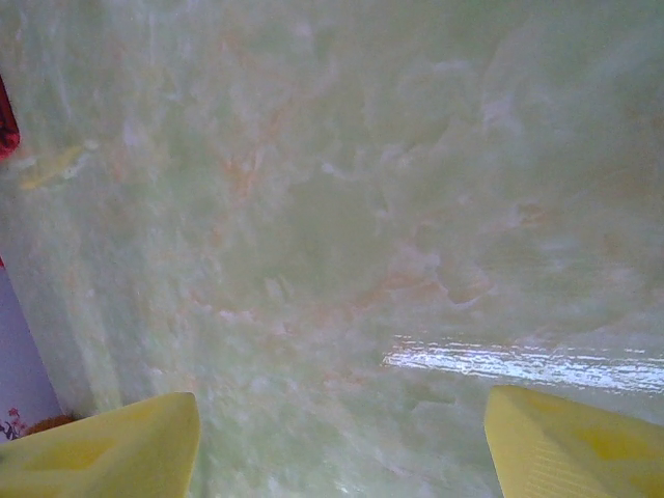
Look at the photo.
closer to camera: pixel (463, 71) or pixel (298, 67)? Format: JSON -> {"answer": "pixel (463, 71)"}
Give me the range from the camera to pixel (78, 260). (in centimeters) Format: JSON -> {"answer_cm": 42.4}
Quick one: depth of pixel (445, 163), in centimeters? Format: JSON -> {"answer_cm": 16.2}
